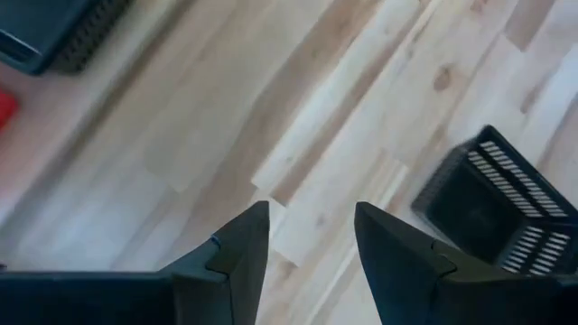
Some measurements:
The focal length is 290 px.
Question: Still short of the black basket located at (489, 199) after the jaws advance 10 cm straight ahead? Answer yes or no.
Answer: Yes

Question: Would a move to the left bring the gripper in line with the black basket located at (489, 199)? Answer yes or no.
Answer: No

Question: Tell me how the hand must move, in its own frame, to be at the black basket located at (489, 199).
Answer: Right by 21.4 cm, then down by 9.4 cm, then forward by 20.1 cm

